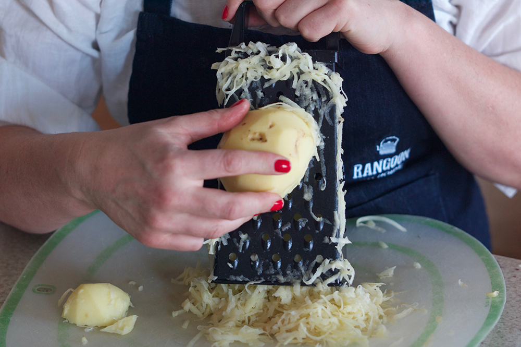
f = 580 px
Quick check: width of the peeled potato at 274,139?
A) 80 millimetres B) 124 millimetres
A
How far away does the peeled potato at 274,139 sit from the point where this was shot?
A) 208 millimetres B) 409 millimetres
B
